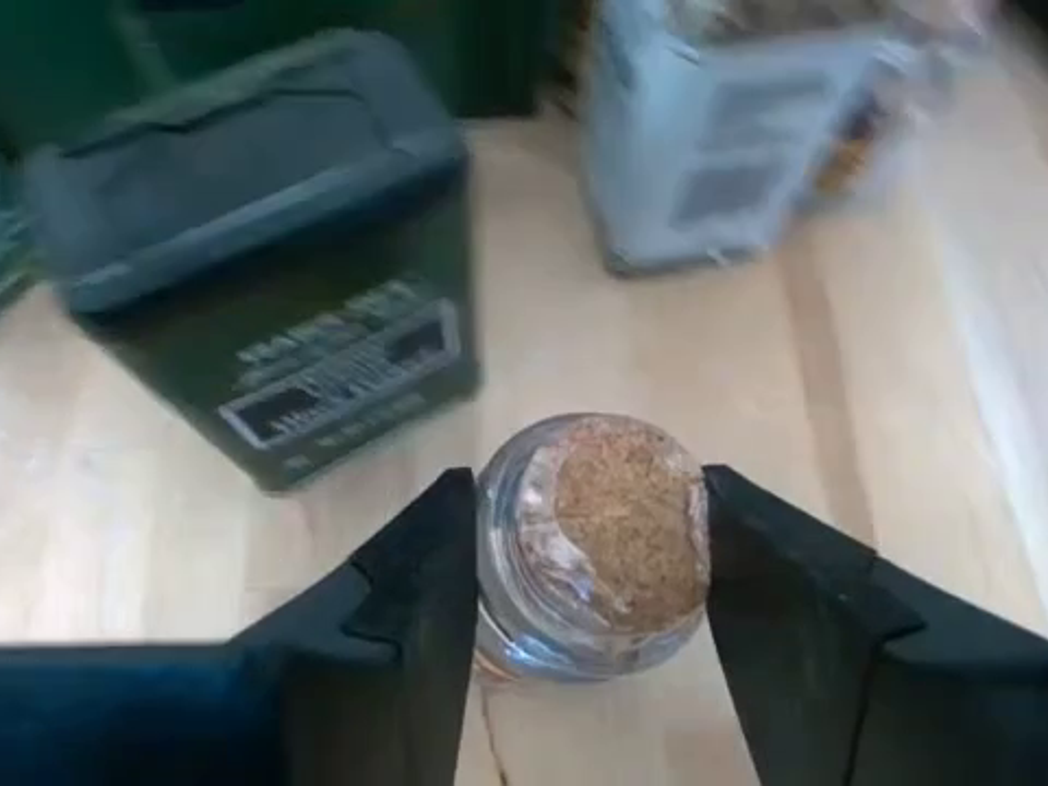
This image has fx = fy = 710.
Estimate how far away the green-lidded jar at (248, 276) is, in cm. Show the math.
Physical size ≈ 5.3 cm
Edges: (107, 347), (469, 167)
Size in the image = √((469 − 107)² + (347 − 167)²) = 404 px
Distance from the camera = focal length × physical size / size in the image = 710 × 5.3 / 404 = 9.3 cm
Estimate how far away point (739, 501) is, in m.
0.093
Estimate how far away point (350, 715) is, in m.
0.049
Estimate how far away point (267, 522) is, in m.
0.154
